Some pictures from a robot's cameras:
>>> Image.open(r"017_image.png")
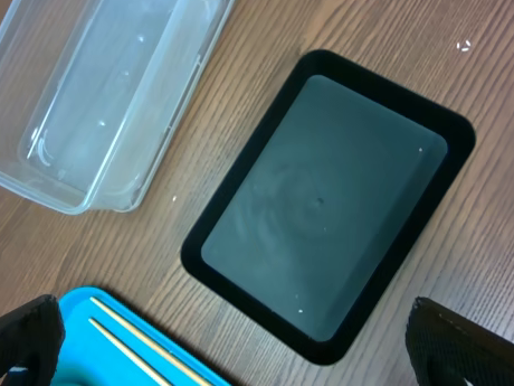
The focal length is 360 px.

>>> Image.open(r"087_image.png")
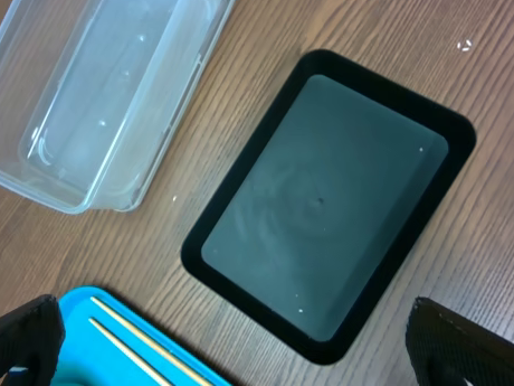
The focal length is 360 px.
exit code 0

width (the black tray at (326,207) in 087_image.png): 20.1 centimeters.
